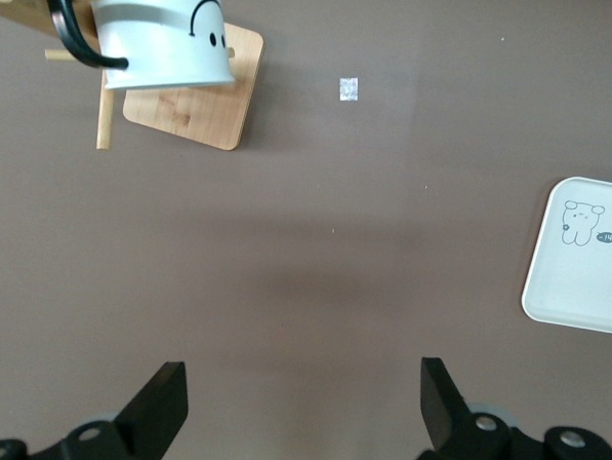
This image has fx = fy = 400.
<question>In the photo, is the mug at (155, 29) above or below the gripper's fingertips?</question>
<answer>above</answer>
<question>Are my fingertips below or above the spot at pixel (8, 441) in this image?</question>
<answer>above</answer>
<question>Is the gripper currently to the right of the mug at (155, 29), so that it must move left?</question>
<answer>yes</answer>
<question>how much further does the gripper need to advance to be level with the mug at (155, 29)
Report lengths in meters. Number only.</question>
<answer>0.109</answer>
